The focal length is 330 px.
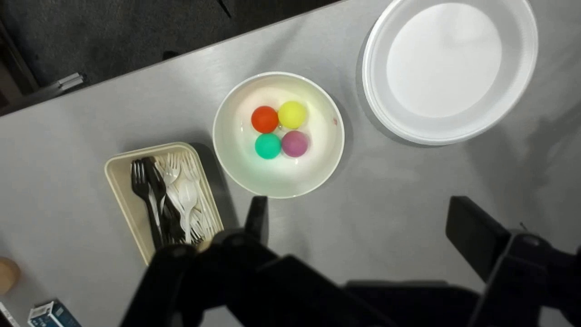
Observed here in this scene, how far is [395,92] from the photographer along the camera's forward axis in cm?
48.5

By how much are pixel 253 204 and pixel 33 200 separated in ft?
2.05

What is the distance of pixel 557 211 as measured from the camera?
0.54 m

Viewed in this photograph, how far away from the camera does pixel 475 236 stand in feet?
0.44

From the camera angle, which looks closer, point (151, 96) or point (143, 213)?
point (151, 96)

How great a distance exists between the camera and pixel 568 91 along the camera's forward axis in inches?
18.61

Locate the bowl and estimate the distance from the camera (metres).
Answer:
(291,179), 0.500 metres

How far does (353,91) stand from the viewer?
1.607ft

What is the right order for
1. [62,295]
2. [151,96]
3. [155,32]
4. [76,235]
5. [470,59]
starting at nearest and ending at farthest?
1. [470,59]
2. [151,96]
3. [76,235]
4. [62,295]
5. [155,32]

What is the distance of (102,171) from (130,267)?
7.82 inches

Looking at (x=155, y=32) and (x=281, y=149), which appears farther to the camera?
(x=155, y=32)

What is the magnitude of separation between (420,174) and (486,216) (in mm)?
418

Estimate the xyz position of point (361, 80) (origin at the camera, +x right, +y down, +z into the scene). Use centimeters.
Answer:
(10.1, -12.4, 48.4)

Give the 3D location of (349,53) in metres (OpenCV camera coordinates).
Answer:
(0.082, -0.158, 0.472)

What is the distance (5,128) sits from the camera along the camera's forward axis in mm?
541

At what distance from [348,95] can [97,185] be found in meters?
0.45

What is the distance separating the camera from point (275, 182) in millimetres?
496

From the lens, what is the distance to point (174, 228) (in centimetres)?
56.7
